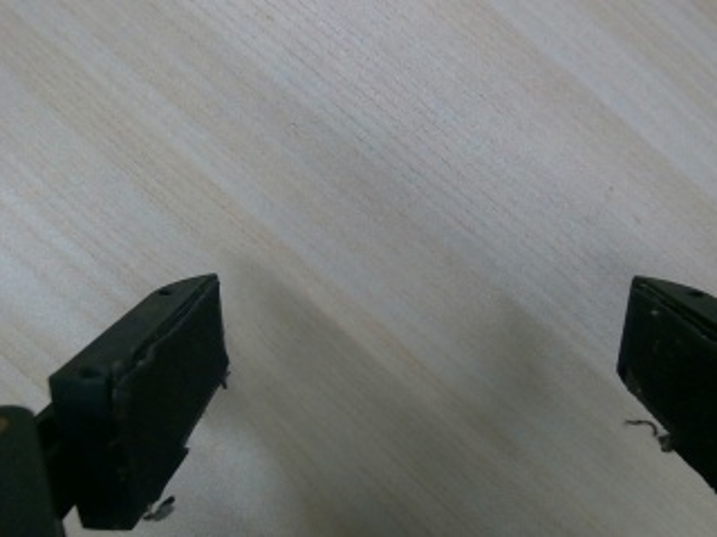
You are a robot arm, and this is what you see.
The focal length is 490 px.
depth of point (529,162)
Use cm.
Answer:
approx. 12.3 centimetres
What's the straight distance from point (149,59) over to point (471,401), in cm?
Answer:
approx. 11.6 centimetres
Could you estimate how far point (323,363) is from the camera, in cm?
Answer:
approx. 11.7 centimetres
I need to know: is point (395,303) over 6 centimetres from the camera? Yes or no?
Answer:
yes
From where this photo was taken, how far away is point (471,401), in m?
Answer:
approx. 0.118 metres
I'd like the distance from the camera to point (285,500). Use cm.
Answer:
approx. 11.4 centimetres
